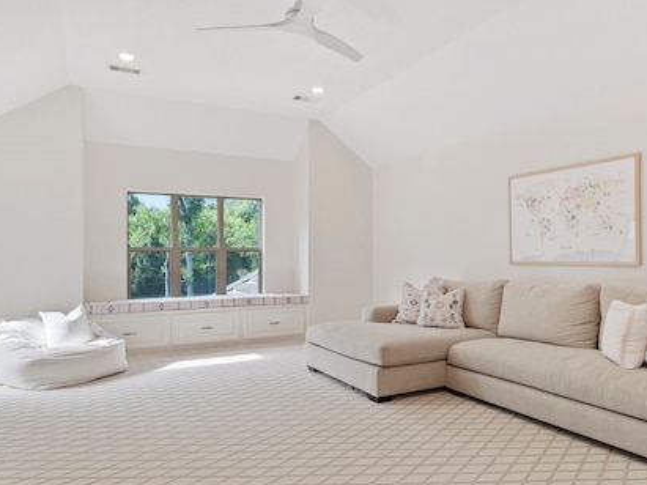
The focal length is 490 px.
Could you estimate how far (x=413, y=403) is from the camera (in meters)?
3.67

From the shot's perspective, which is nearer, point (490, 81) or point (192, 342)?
point (490, 81)

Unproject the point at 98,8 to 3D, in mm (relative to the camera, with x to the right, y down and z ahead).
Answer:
(-1593, -1657, 3589)

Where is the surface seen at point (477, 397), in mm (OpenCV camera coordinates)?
(1161, 1165, 3576)

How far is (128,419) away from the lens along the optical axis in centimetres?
344

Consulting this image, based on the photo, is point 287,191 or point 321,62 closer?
point 321,62

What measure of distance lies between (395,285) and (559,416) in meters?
3.48

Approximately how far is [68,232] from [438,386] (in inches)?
162

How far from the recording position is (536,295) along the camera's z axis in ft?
12.9

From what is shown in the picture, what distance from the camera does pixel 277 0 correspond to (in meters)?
3.47

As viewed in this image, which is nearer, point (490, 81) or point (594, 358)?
point (594, 358)

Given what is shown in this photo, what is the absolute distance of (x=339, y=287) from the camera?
664 centimetres

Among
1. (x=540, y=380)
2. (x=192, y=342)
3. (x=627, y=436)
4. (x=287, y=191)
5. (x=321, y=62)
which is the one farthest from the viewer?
(x=287, y=191)

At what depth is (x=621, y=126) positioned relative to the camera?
3.75 meters

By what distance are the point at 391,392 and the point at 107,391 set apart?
2.40 meters

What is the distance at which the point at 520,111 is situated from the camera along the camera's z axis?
4.51 meters

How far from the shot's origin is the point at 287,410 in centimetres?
358

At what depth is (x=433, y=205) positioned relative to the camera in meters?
5.72

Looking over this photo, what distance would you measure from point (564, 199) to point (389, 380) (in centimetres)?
219

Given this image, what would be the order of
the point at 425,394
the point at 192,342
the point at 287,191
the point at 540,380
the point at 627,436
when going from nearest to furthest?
the point at 627,436 < the point at 540,380 < the point at 425,394 < the point at 192,342 < the point at 287,191

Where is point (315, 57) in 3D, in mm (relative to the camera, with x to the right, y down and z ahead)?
(-63, -1675, 4487)

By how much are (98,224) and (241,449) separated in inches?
159

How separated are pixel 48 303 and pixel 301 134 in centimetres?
367
